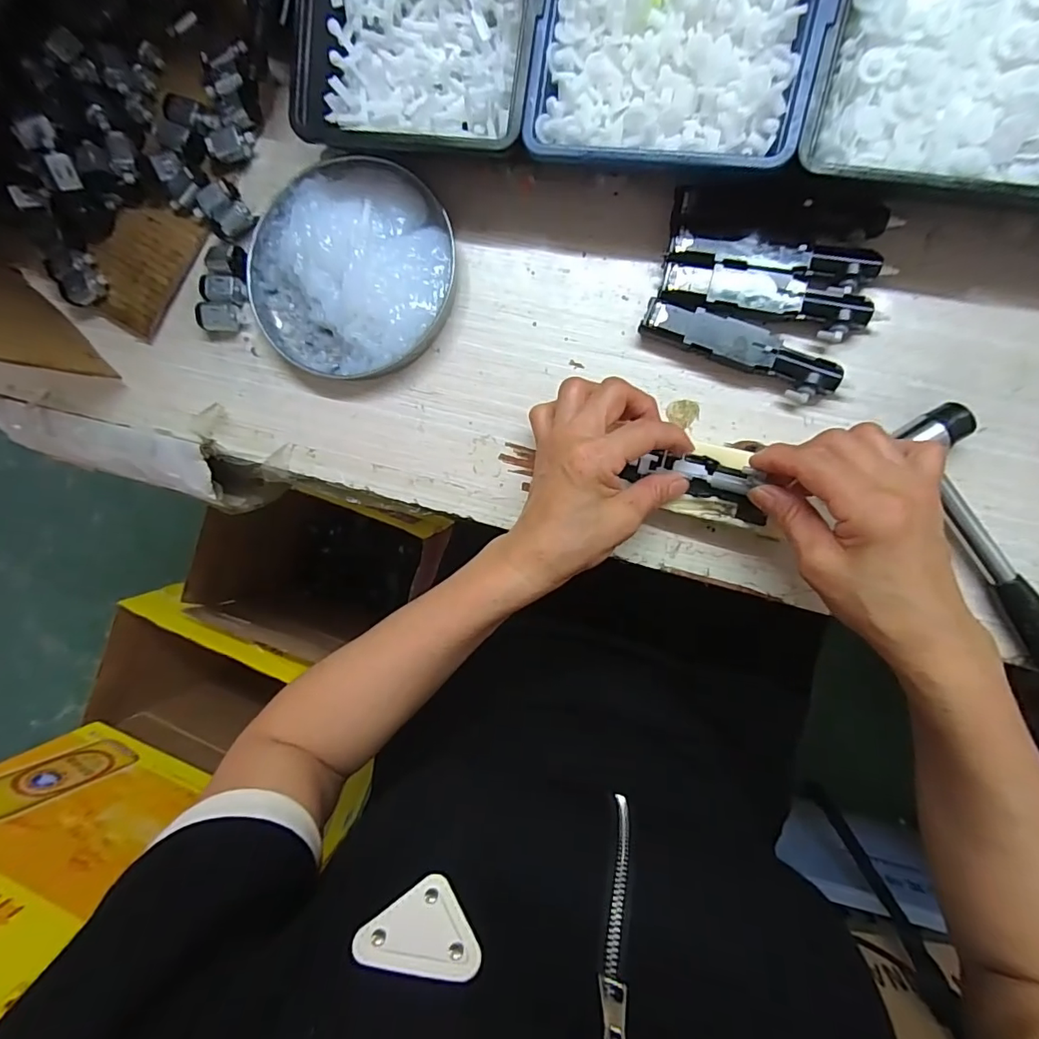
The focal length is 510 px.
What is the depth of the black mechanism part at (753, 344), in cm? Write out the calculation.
Endpoints: (648, 305), (835, 390)
Physical size ≈ 12.5 cm
Apparent size = √((835 - 648)² + (390 - 305)²) = 205 px
Distance = focal length · physical size / apparent size = 510 · 12.5 / 205 = 31.1 cm
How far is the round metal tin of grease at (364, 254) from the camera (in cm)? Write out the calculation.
Endpoints: (351, 155), (351, 381)
Physical size ≈ 15.2 cm
Apparent size = 381 - 155 = 226 px
Distance = focal length · physical size / apparent size = 510 · 15.2 / 226 = 34.3 cm
